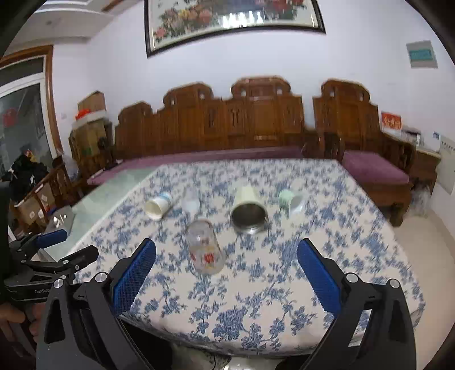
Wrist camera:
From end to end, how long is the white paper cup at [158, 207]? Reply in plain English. Roughly 10.2 centimetres at its longest.
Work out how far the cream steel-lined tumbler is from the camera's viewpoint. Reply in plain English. It's about 43.4 centimetres away.
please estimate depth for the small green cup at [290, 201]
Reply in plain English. About 44.7 centimetres from the camera.
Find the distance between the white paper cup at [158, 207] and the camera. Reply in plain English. Estimated at 50.5 centimetres.
